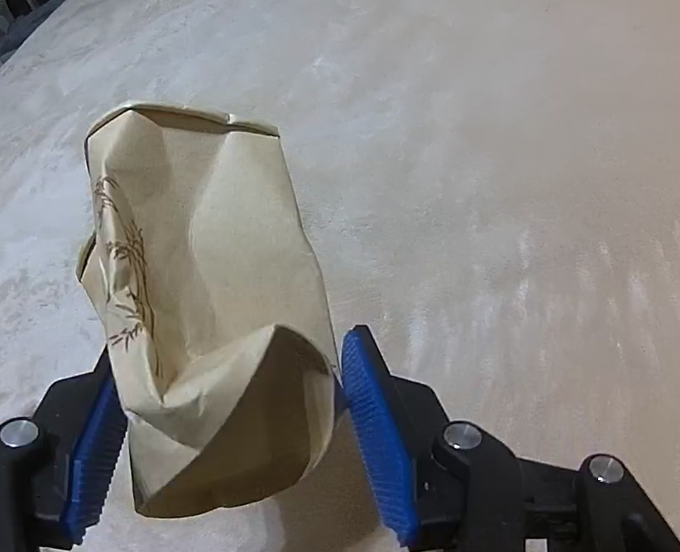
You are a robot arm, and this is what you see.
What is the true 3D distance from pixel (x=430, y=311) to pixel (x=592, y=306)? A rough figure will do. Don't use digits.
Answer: Seventy-three millimetres.
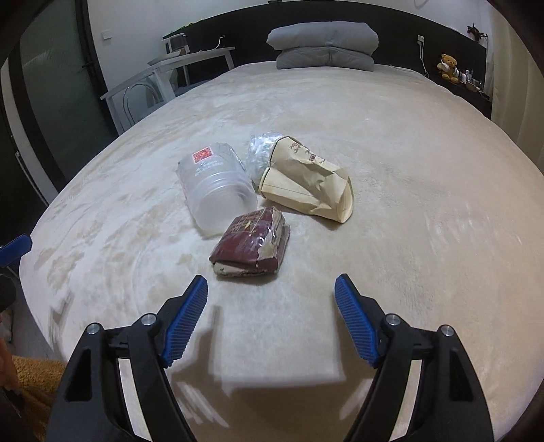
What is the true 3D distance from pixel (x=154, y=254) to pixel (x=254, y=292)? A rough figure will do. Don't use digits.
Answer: One hundred eleven millimetres.
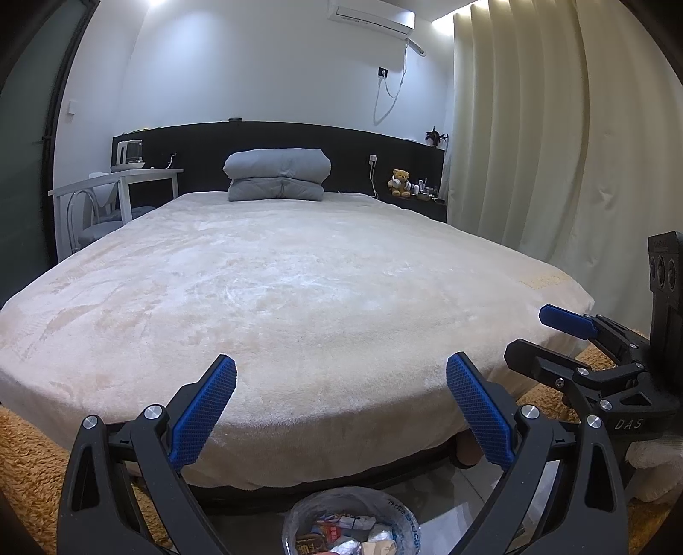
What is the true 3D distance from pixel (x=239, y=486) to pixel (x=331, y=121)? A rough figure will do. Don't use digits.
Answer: Two thousand three hundred forty millimetres.
